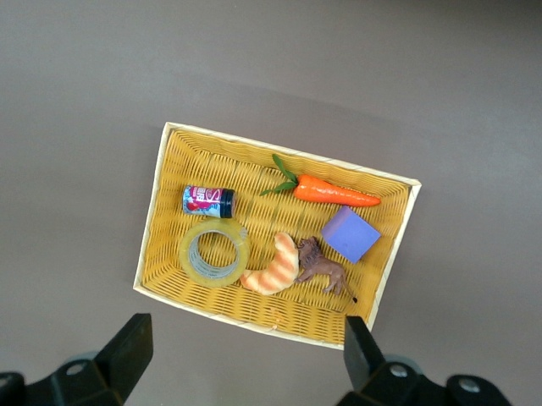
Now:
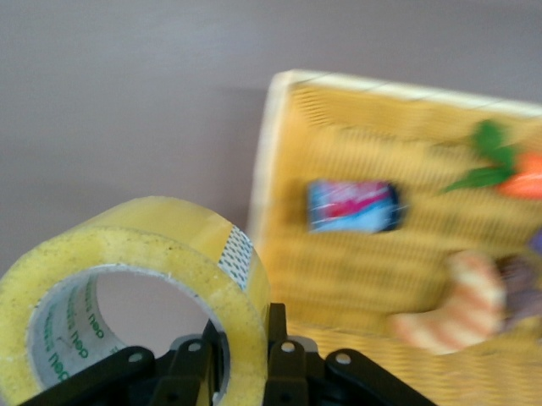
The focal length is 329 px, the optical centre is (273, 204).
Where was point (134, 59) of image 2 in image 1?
[104, 107]
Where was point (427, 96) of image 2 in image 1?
[237, 139]
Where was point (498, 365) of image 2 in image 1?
[305, 308]
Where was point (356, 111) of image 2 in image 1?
[211, 144]
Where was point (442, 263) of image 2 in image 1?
[270, 239]
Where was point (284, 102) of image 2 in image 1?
[168, 136]
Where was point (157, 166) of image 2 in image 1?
[110, 165]
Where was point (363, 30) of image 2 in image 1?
[225, 103]
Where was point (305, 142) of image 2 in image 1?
[190, 159]
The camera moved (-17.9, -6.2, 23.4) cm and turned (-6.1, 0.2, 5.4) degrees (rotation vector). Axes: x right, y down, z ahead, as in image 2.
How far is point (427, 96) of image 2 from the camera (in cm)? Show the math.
Match in image 1: (237, 139)
Lens distortion: small
Corrected for the turn = (237, 139) rotated by (6.1, -0.2, -5.4) degrees = (227, 106)
Shift in x = 227 − 427 = -200 px
Pixels from centre = 227 − 273 = -46 px
Depth = (focal length × move right − pixels from centre × move ahead) / shift = (329 × (-17.9) − (-46) × 23.4) / (-200) = (-5889.1 − (-1076.4)) / (-200) = -4812.7 / (-200) = 24.1 cm
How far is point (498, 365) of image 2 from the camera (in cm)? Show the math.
Match in image 1: (305, 308)
Lens distortion: small
Corrected for the turn = (305, 308) rotated by (6.1, -0.2, -5.4) degrees = (311, 267)
Shift in x = 311 − 498 = -187 px
Pixels from centre = 311 − 273 = 38 px
Depth = (focal length × move right − pixels from centre × move ahead) / shift = (329 × (-17.9) − 38 × 23.4) / (-187) = (-5889.1 − 889.2) / (-187) = -6778.3 / (-187) = 36.2 cm
